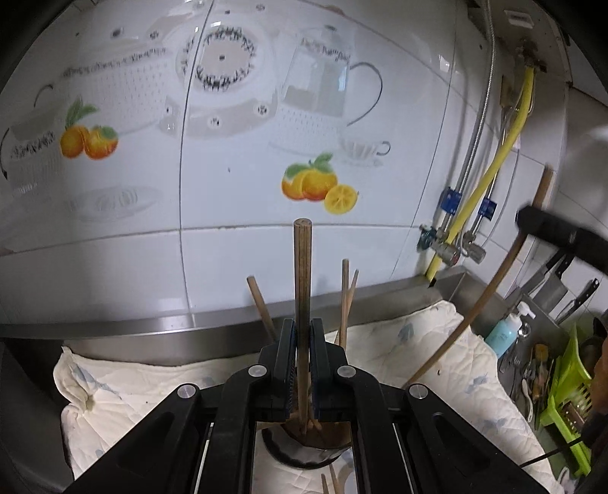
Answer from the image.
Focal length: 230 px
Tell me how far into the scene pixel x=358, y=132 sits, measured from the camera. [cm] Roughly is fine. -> 22cm.
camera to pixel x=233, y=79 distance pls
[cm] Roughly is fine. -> Approximately 15cm.
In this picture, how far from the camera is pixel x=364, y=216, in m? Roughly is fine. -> Close to 0.30m.
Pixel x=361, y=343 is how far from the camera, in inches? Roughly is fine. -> That's 15in.
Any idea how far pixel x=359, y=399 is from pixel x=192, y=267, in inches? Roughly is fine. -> That's roughly 9in.
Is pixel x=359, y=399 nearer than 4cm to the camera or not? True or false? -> false
